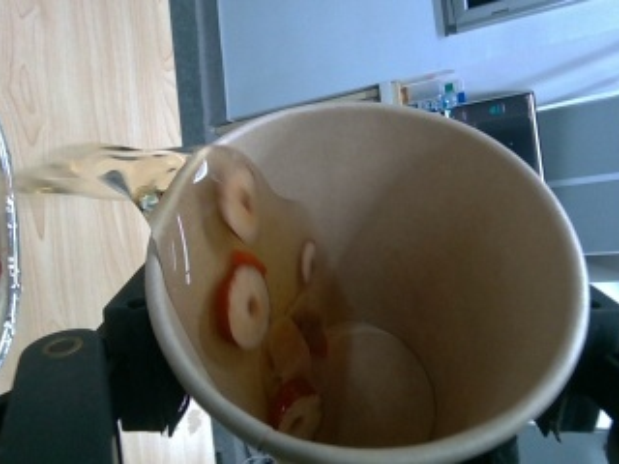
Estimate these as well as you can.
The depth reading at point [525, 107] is 1.64 m.
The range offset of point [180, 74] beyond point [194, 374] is 1.44 m.
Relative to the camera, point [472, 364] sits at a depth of 0.10 m.
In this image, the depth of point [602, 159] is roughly 1.80 m.
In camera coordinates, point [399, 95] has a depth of 1.43 m.
